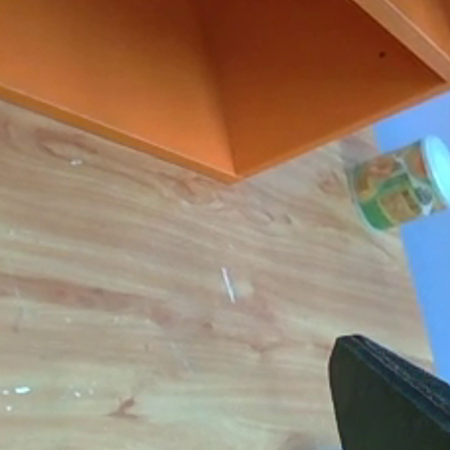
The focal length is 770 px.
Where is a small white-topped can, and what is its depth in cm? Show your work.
Pixel: (401, 182)
Endpoints: (391, 150), (419, 218)
Apparent size = sqrt((419 - 391)**2 + (218 - 150)**2) = 74 px
Actual size ~ 7.3 cm
Distance = focal length * actual size / apparent size = 770 * 7.3 / 74 = 76.0 cm
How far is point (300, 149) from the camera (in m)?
0.558
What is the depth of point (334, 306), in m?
0.675
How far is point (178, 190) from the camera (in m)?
0.545
